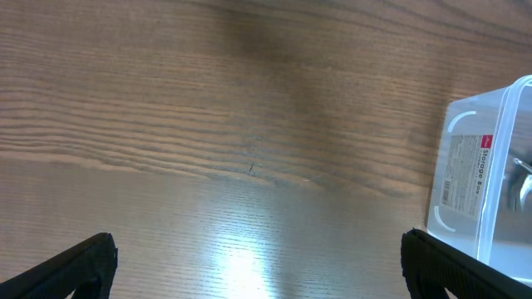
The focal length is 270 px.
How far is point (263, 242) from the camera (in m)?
0.324
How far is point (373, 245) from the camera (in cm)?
32.7
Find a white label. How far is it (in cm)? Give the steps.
Location: (468, 161)
Edges: (459, 212), (473, 135)
Span in pixels = √((473 − 459)² + (212 − 135)²) = 78 px
True span ≈ 7.5 cm
Distance from the camera = focal length × true span / span in pixels = 270 × 7.5 / 78 = 26.0 cm
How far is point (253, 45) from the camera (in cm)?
31.0
